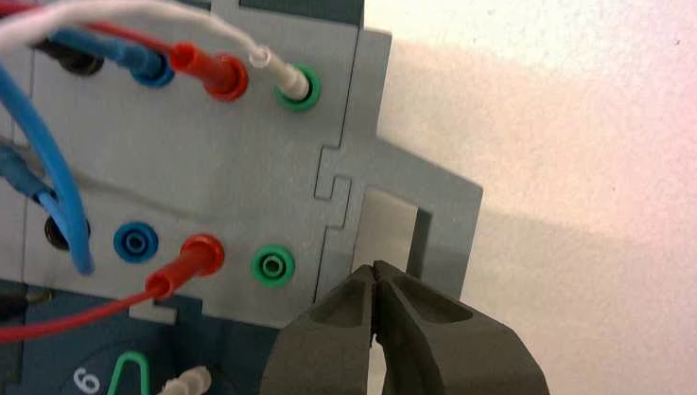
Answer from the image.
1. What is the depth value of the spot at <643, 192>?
~211 millimetres
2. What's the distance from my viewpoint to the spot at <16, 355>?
~137 millimetres
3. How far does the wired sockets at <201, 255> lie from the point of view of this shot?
~120 millimetres
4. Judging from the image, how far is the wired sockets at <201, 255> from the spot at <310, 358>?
~62 millimetres
